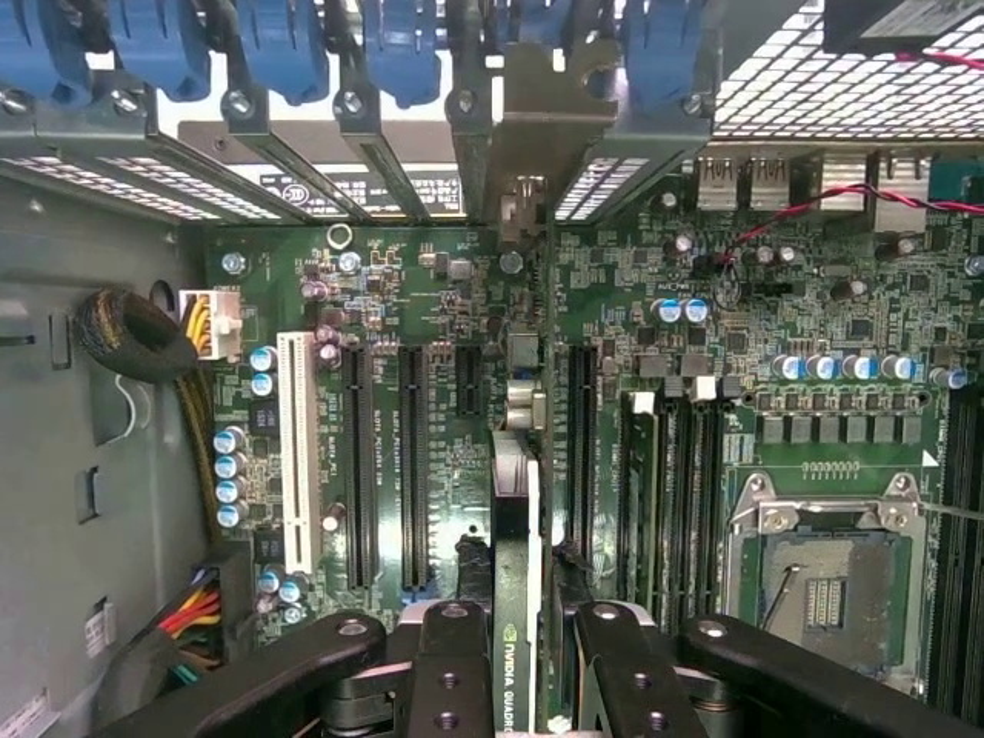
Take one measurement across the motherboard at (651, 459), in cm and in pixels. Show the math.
True span ~ 27.2 cm
Edges: (221, 489), (952, 439)
Apparent span = sqrt((952 - 221)**2 + (489 - 439)**2) = 733 px
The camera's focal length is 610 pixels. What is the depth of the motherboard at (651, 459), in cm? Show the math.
Distance = focal length * true span / apparent span = 610 * 27.2 / 733 = 22.6 cm
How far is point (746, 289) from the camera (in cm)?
21.9
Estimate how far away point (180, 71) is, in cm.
9.7
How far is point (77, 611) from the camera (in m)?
0.162
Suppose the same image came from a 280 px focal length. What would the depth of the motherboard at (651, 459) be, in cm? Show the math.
Distance = focal length * true span / apparent span = 280 * 27.2 / 733 = 10.4 cm
